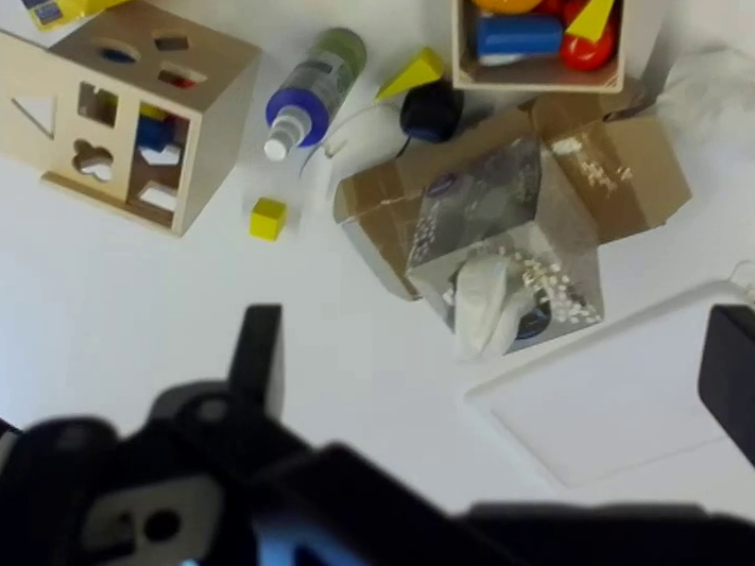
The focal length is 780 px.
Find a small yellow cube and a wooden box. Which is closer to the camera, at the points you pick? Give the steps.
Small yellow cube: pixel (268, 221), depth ≈ 83.6 cm
Wooden box: pixel (216, 141), depth ≈ 70.6 cm
Depths: 70.6 < 83.6
Closer to the camera: wooden box
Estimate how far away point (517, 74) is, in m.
0.632
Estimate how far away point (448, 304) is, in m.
0.615
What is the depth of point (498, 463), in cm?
99.4
